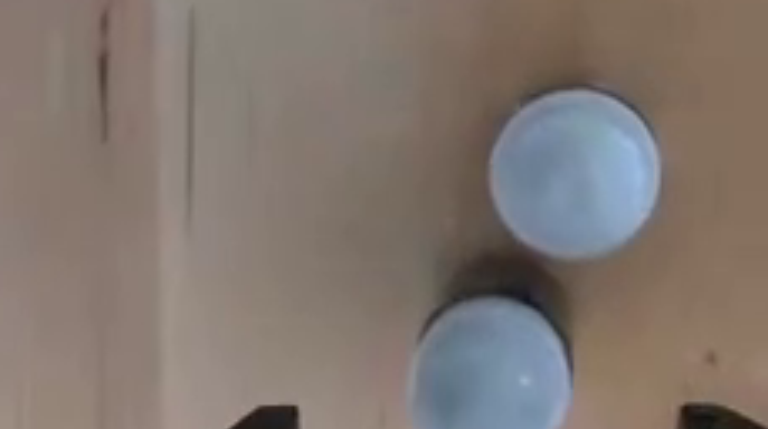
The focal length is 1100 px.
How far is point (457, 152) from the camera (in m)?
0.146
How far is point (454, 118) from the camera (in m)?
0.146
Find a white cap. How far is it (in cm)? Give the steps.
Pixel: (571, 165)
Opposite edges: (575, 88), (575, 259)
Size in pixels = 259 - 88 = 171 px
Real size ≈ 1.8 cm
Depth = focal length × real size / size in pixels = 1100 × 1.8 / 171 = 11.6 cm
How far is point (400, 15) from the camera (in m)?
0.144
